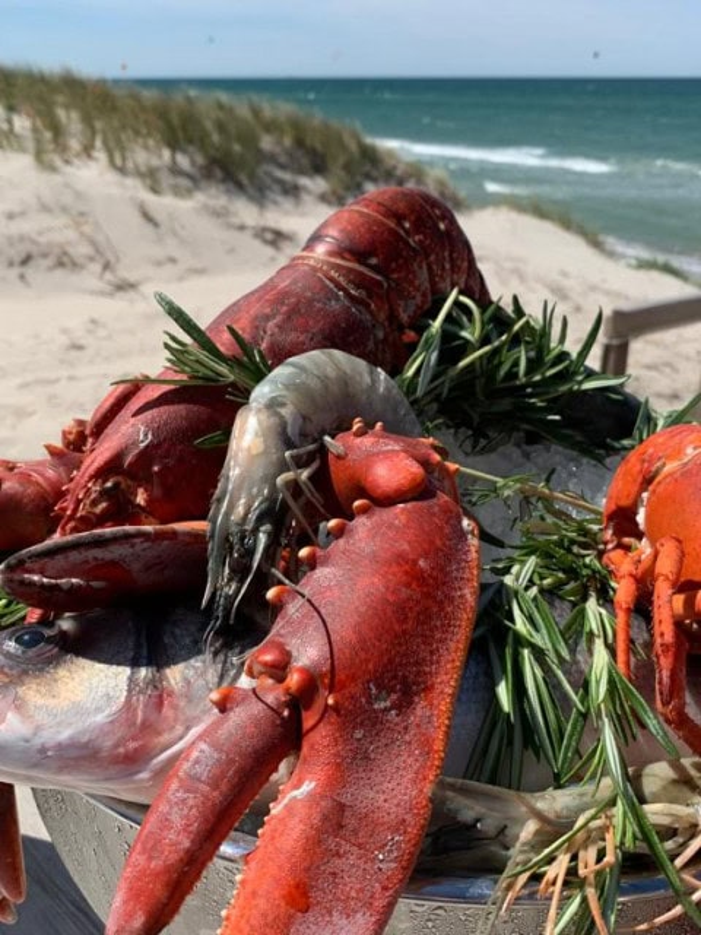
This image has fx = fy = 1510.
foreground pick, pixel (40, 316) vs pixel (316, 338): Pixel (316, 338)
the rosemary sprig at (503, 371) depth estimate: 69.4 cm
depth reading for pixel (235, 769): 61.7 cm
pixel (462, 421) observed depth: 69.6 cm
distance between the rosemary sprig at (503, 371) and pixel (235, 769): 21.9 cm
d(pixel (462, 421), pixel (316, 338)): 7.8 cm
